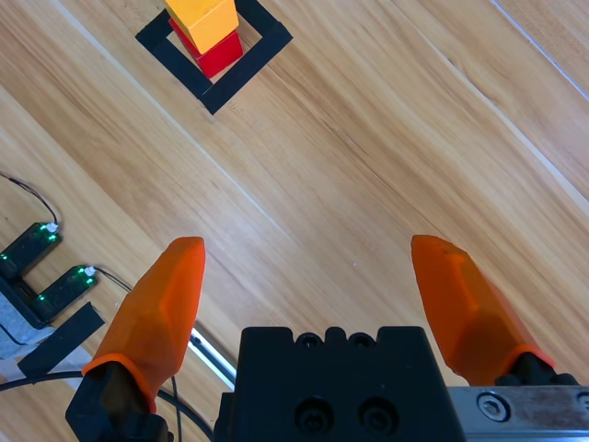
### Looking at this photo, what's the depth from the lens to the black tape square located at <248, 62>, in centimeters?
Around 32.7 centimeters.

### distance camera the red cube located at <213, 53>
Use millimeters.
Around 294 millimeters.

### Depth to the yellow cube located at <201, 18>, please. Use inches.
Around 9.8 inches.

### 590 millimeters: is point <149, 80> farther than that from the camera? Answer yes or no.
No.

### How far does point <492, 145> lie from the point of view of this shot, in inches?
Around 12.9 inches.

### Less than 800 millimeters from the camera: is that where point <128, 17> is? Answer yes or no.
Yes.

